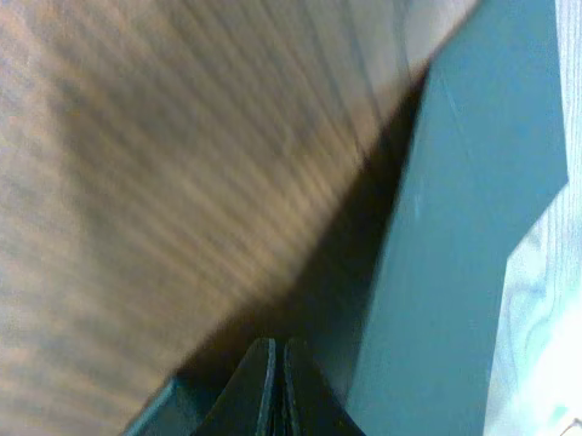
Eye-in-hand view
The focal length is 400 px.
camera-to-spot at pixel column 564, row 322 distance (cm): 53
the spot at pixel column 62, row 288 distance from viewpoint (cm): 11
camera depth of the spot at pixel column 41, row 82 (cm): 9
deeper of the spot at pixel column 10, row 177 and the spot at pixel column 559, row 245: spot at pixel column 559, row 245
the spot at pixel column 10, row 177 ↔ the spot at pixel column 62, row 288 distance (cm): 4
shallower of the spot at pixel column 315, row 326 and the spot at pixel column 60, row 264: spot at pixel column 60, row 264
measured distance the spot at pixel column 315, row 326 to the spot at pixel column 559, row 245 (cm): 29
